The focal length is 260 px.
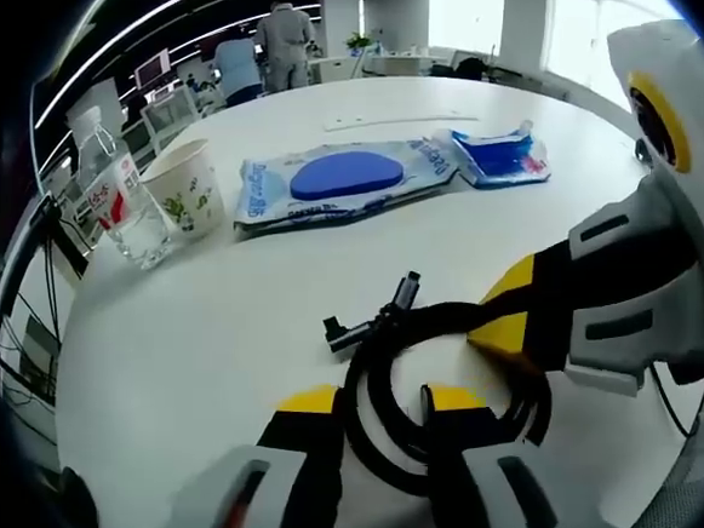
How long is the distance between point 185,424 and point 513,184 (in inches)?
14.31

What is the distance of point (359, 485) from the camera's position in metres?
0.090

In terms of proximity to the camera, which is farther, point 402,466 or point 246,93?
point 246,93

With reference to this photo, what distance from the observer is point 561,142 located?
1.161 ft

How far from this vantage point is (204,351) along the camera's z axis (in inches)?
5.72

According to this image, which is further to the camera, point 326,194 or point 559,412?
point 326,194

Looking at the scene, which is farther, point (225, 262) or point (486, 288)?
point (225, 262)

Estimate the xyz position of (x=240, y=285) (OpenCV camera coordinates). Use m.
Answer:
(-0.084, 0.015, 0.179)

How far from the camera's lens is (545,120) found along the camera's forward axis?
0.458m

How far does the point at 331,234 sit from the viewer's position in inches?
8.02

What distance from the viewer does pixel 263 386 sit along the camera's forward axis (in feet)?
0.421

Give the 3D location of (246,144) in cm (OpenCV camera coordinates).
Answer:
(-18.5, -20.7, 38.5)

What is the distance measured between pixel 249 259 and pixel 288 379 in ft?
0.346

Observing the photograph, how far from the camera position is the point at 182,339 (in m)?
0.153

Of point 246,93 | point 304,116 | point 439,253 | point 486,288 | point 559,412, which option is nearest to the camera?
point 559,412

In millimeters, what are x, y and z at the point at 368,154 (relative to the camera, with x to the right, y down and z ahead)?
(17, -121, 265)

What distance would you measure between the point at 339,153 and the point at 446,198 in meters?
0.129

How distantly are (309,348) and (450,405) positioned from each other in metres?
0.088

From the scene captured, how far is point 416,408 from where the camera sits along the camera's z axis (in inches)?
4.44

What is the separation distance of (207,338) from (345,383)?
103mm

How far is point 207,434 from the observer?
10.9 cm

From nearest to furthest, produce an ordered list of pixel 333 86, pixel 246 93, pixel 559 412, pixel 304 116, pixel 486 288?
pixel 559 412
pixel 486 288
pixel 304 116
pixel 333 86
pixel 246 93

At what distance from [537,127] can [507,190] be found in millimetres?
374
